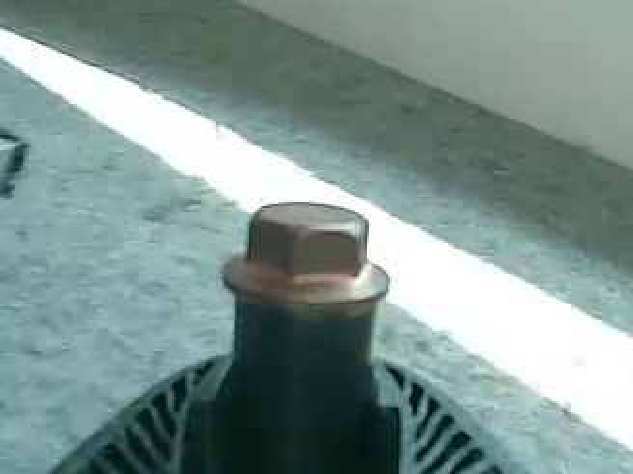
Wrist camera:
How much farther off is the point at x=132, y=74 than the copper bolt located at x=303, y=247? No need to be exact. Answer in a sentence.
I'd say 39 cm.

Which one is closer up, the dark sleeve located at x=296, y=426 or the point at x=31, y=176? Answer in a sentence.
The dark sleeve located at x=296, y=426 is closest.

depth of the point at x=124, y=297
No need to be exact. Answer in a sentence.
I'd estimate 33 cm.

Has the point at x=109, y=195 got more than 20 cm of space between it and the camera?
Yep

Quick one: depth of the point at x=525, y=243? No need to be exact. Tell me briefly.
Looks like 40 cm.

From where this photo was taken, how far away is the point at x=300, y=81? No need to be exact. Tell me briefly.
Estimated at 51 cm.

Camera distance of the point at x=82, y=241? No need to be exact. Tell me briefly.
36 cm.

